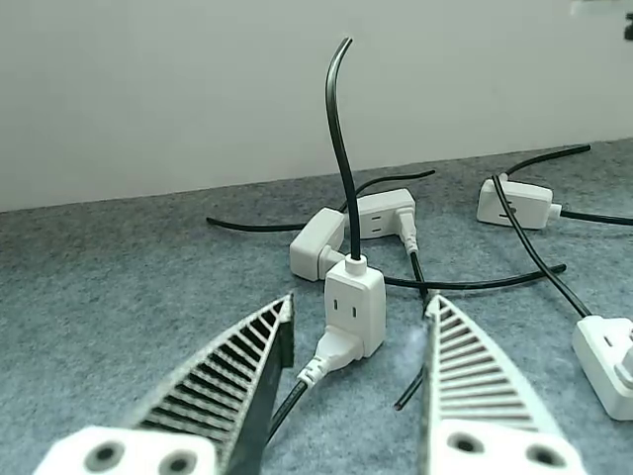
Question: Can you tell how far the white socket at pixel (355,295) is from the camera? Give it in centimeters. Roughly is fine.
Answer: Roughly 24 cm from the viewpoint.

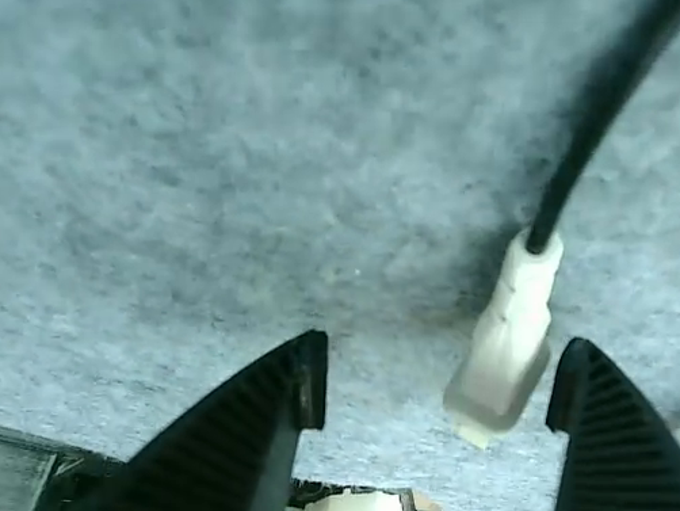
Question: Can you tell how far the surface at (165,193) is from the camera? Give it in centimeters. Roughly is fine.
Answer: Roughly 11 cm from the viewpoint.

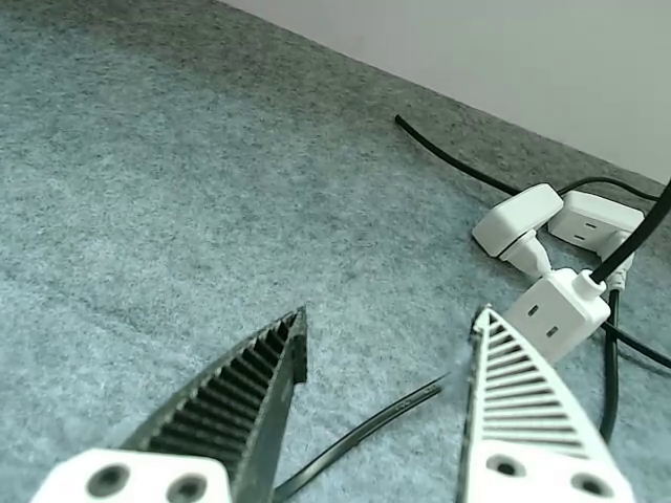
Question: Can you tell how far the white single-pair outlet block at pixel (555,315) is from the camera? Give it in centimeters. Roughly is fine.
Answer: Roughly 21 cm from the viewpoint.

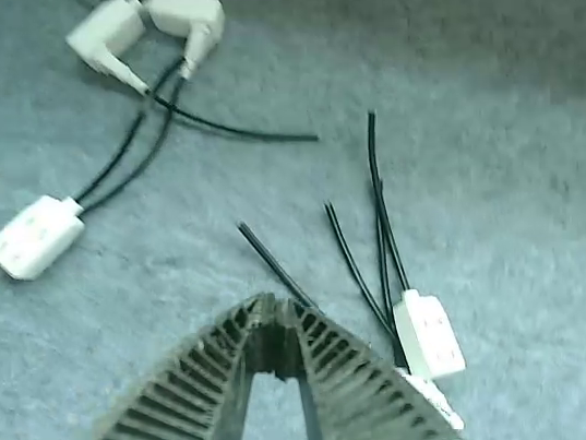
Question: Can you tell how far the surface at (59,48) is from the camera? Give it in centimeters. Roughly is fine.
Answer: Roughly 38 cm from the viewpoint.

